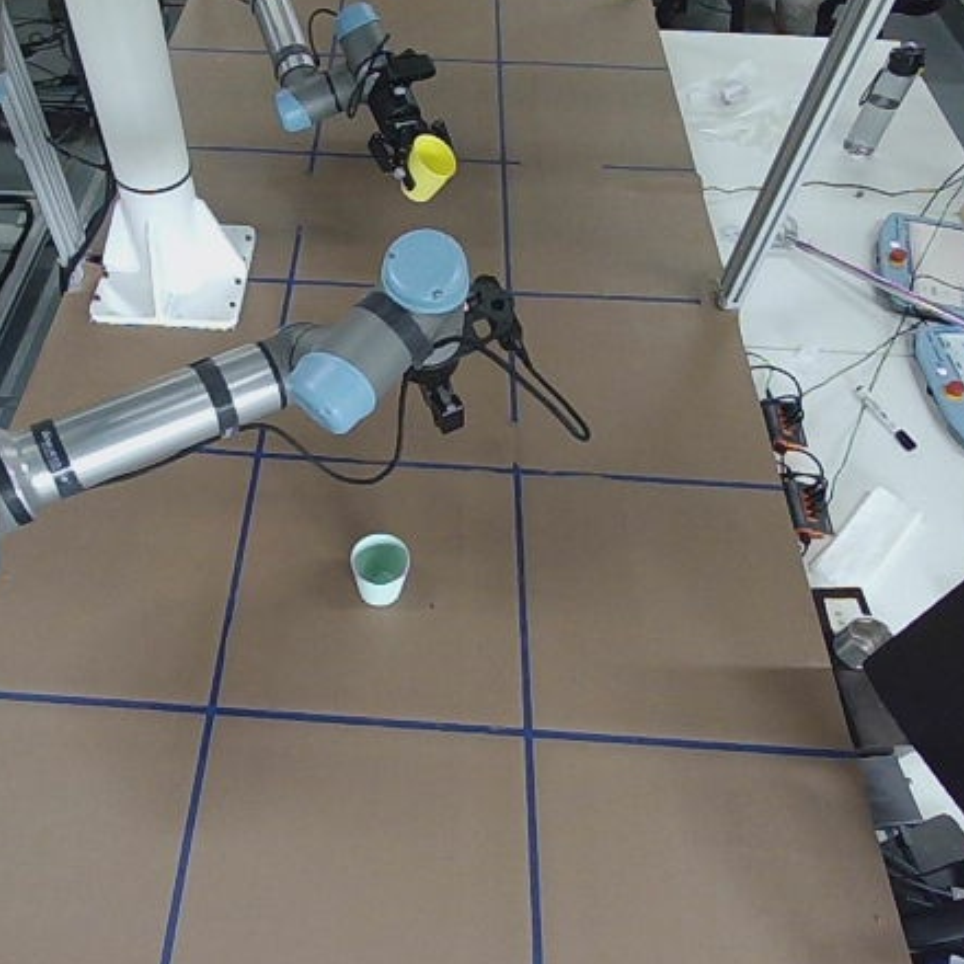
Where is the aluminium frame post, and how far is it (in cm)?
(864, 5), 101.9 cm
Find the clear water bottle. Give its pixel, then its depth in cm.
(879, 99), 182.5 cm
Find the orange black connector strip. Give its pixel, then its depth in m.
(809, 498), 1.284 m
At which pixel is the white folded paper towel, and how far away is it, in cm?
(881, 526), 128.1 cm
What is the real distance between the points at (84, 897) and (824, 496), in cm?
119.3
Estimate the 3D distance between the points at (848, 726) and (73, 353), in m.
1.273
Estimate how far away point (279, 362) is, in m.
0.814
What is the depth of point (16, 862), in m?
0.920
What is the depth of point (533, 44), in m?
1.968
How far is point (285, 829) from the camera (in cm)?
94.0
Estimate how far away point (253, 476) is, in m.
1.232
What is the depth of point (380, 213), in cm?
160.0
